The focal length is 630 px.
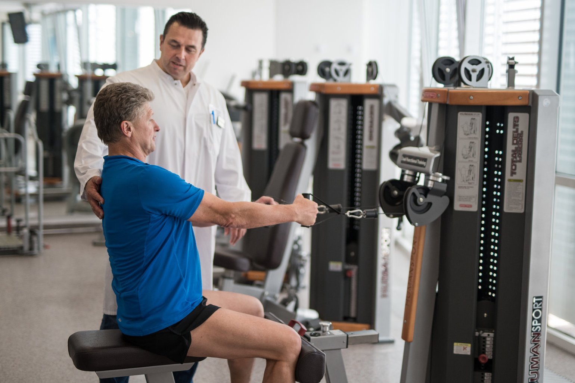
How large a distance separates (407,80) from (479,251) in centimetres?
446

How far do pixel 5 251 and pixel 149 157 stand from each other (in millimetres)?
3586

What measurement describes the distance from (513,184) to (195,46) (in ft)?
4.55

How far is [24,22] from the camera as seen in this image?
654 centimetres

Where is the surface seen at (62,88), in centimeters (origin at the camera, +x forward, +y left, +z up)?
(711, 254, 117)

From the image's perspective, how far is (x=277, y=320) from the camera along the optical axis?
2439 mm

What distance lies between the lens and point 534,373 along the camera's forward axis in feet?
7.88

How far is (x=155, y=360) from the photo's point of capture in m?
2.04

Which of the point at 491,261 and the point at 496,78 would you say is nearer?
the point at 491,261

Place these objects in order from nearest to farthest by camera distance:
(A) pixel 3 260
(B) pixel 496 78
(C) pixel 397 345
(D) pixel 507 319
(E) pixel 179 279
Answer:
(E) pixel 179 279
(D) pixel 507 319
(C) pixel 397 345
(B) pixel 496 78
(A) pixel 3 260

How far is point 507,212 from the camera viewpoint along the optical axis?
238 centimetres

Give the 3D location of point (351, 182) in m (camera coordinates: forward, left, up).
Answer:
(3.76, -0.38, 0.05)

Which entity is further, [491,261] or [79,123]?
[79,123]

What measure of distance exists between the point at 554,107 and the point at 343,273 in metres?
1.80

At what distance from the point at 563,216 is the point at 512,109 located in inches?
67.3

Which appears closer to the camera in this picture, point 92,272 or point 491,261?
point 491,261

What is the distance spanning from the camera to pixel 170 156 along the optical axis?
2658 millimetres

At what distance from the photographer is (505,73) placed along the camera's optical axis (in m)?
4.28

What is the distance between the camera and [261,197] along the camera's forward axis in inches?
93.7

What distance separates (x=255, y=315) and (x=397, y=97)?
168 cm

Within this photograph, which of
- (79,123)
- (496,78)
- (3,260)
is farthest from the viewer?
(79,123)

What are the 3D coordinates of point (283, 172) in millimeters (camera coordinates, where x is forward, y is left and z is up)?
(3670, 21, 110)

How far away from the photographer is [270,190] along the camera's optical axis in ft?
12.3
